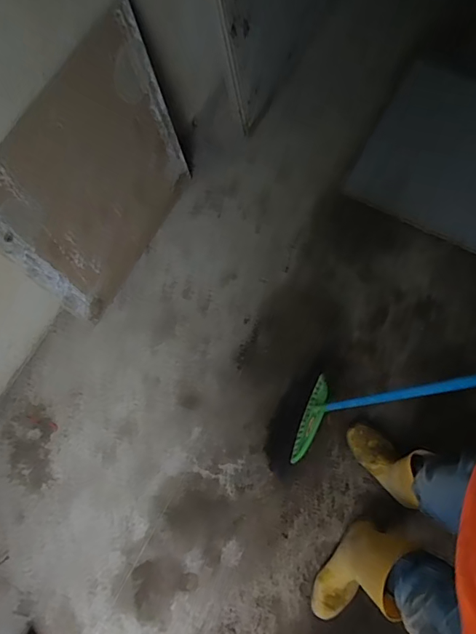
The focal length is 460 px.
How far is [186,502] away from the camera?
1244 mm

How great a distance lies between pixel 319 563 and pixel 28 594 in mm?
785

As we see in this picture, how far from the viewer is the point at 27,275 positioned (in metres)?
1.079

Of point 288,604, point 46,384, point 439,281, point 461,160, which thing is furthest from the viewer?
point 461,160

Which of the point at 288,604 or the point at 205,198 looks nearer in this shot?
the point at 288,604

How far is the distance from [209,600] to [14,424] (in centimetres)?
73.8

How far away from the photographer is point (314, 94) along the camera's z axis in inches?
75.62

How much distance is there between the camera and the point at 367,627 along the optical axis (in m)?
1.157

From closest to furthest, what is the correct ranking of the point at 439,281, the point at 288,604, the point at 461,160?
the point at 288,604 < the point at 439,281 < the point at 461,160

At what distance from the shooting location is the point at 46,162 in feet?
3.319

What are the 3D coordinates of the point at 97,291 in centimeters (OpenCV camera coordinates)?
(-41.5, -7.1, 135.6)

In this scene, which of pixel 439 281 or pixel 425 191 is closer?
pixel 439 281

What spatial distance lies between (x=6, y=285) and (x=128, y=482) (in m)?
0.618

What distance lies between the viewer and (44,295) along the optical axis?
3.820ft

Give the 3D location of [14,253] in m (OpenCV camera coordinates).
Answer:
(-0.495, -0.139, 1.021)

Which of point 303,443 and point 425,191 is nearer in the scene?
point 303,443

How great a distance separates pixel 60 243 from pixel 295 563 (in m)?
1.031

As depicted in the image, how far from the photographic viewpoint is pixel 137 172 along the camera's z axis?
4.202 ft

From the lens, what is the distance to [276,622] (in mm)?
1154

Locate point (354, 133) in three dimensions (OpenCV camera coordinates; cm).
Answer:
(47.1, -74.4, 197.8)

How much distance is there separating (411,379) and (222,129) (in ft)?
3.335

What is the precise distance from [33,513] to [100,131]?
1019 mm

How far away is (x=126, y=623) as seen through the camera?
1.147 m
